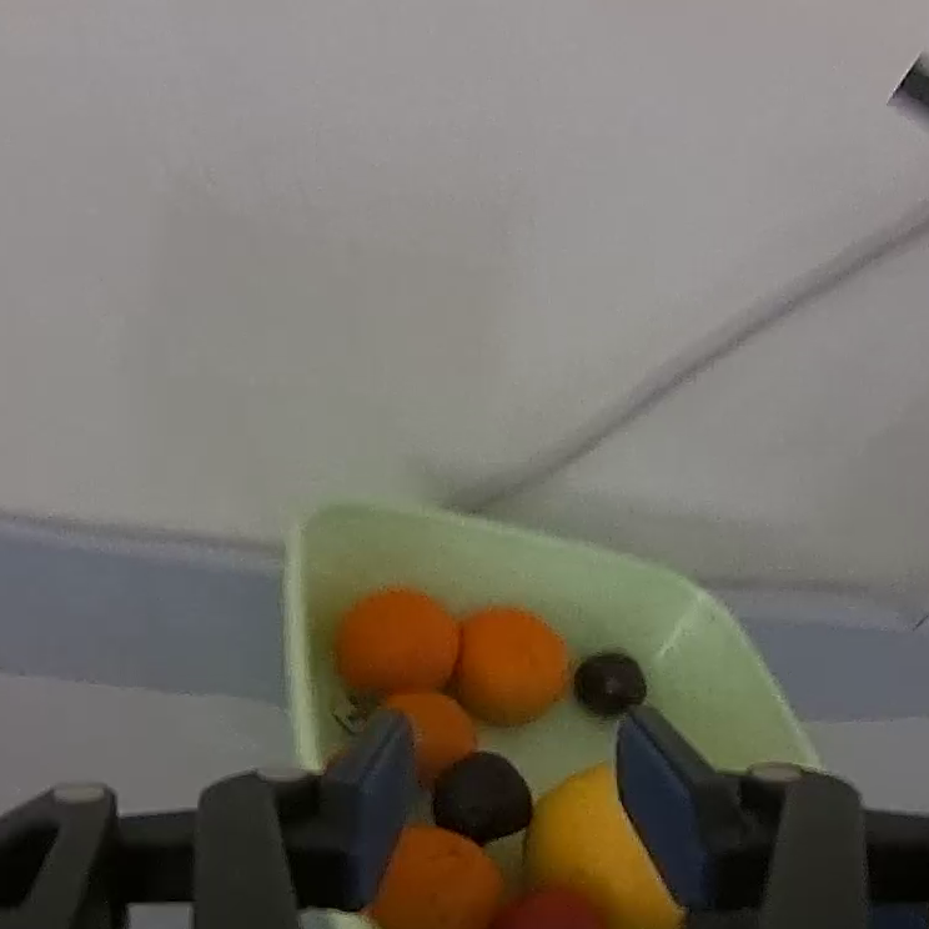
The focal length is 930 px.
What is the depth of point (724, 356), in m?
0.349
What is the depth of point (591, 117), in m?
0.257
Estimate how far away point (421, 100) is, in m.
0.235
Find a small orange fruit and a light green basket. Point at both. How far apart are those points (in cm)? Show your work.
Small orange fruit: at (510, 673), depth ≈ 29.3 cm
Light green basket: at (711, 684), depth ≈ 33.1 cm
Offset across the image ≈ 7.3 cm
Depth offset = 33.1 - 29.3 = 3.8 cm
Distance = √(offset across the image² + depth offset²) = √(7.3² + 3.8²) = 8.2 cm
